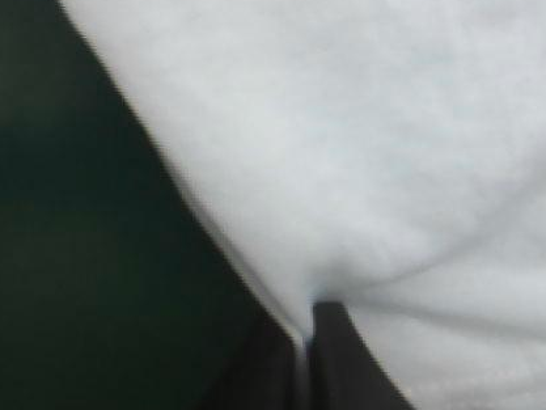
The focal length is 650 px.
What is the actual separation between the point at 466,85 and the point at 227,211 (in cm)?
4.3

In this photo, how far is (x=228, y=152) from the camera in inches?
3.86

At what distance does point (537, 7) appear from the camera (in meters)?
0.097

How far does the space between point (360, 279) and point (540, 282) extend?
0.035 metres

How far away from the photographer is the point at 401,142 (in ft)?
0.339

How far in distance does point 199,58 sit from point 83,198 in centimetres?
3.0

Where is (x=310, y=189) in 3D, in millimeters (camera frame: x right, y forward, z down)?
(6, 103, -3)

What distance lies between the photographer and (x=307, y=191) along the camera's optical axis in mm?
103

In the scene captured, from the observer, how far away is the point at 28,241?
0.107 metres

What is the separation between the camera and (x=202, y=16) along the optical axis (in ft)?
0.300

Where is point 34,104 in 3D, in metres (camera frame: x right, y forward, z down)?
(-0.035, 0.097, -0.015)

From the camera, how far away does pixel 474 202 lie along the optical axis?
10.6 centimetres

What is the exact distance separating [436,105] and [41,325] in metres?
0.076

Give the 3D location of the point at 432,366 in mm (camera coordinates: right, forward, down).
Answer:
(30, 124, 31)

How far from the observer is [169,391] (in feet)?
0.406

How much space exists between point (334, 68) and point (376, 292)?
4.1cm

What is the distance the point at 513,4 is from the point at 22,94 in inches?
2.93

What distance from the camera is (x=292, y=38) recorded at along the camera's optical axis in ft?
0.313
